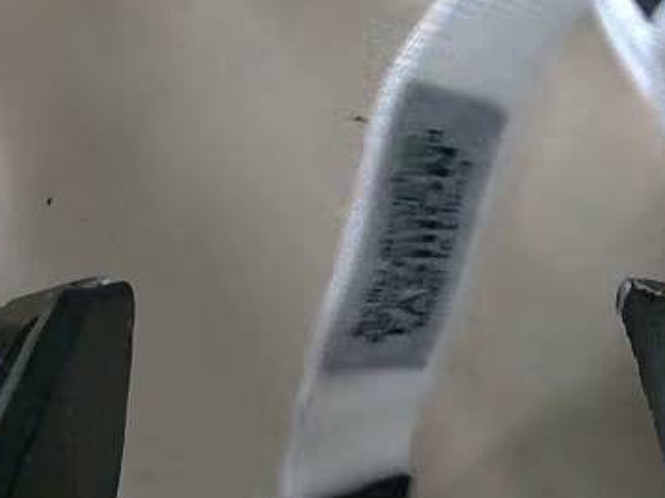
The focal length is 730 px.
Prompt: What depth does the camera see the loose strap at (x=427, y=183) at, in inches? Tell me briefly.
Response: Estimated at 3.7 inches.

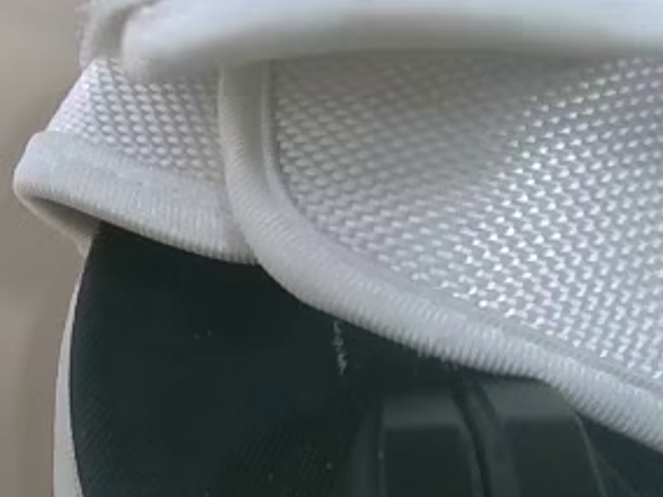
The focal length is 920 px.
Prompt: What depth does the camera see the sandal at (x=559, y=194) at, in inches? Tell me briefly.
Response: Estimated at 3.8 inches.

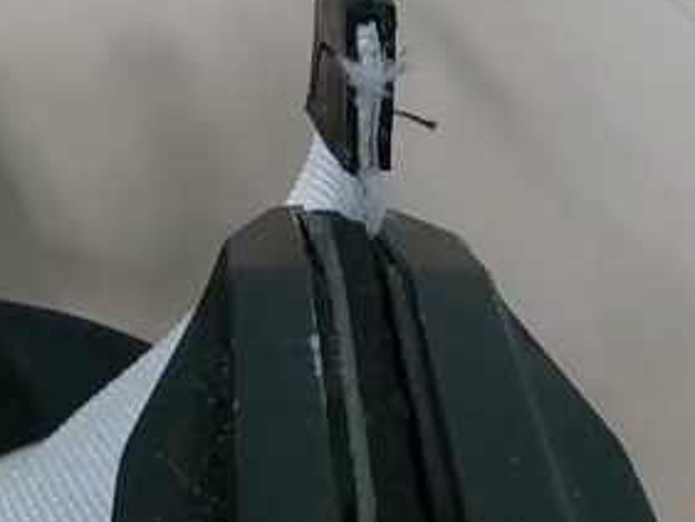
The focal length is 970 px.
Prompt: What depth does the camera see the point at (x=201, y=481) at, in inches? Tell me briefly.
Response: Estimated at 2.5 inches.

